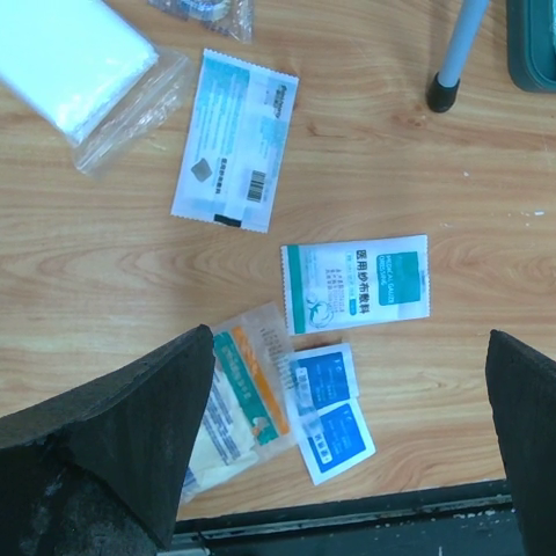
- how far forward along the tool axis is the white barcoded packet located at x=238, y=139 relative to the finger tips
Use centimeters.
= 18.5
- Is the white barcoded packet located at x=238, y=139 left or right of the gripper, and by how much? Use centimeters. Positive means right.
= -7.0
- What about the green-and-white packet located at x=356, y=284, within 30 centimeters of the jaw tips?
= Yes.
